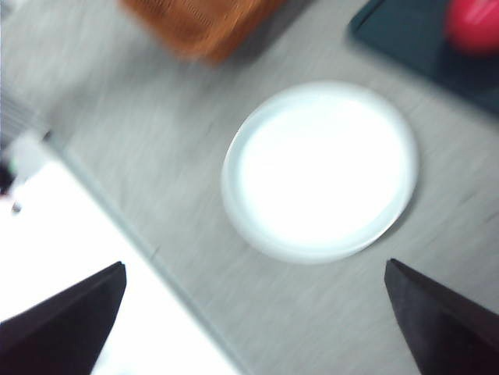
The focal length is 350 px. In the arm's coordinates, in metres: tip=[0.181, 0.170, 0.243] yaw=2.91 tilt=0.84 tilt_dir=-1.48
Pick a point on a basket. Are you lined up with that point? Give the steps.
Basket: at (192, 26)
Going straight down, the gripper lands at: (335, 314)
Error right in the picture: about -0.155 m
Error up in the picture: about 0.365 m
Picture right, in the arm's axes = (cos(yaw), sin(yaw)) = (cos(2.91), sin(2.91)) = (-0.973, 0.230)
Picture up, in the arm's axes = (-sin(yaw), cos(yaw)) = (-0.230, -0.973)
Move = error right * picture right + error up * picture up = -0.155 * (-0.973, 0.230) + 0.365 * (-0.230, -0.973) = (0.067, -0.391) m
Goal = tip + move = (0.181, 0.170) + (0.067, -0.391) = (0.248, -0.221) m
Length of the move = sqrt(0.067^2 + (-0.391)^2) = 0.397 m
Lined up (within 0.02 m)? 0.397 >= 0.02, so no
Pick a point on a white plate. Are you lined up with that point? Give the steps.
White plate: at (320, 173)
Going straight down, the gripper lands at: (335, 314)
Error right in the picture: about -0.003 m
Error up in the picture: about 0.134 m
Picture right, in the arm's axes = (cos(yaw), sin(yaw)) = (cos(2.91), sin(2.91)) = (-0.973, 0.230)
Picture up, in the arm's axes = (-sin(yaw), cos(yaw)) = (-0.230, -0.973)
Move = error right * picture right + error up * picture up = -0.003 * (-0.973, 0.230) + 0.134 * (-0.230, -0.973) = (-0.028, -0.131) m
Goal = tip + move = (0.181, 0.170) + (-0.028, -0.131) = (0.153, 0.039) m
Length of the move = sqrt((-0.028)^2 + (-0.131)^2) = 0.134 m
Lined up (within 0.02 m)? 0.134 >= 0.02, so no
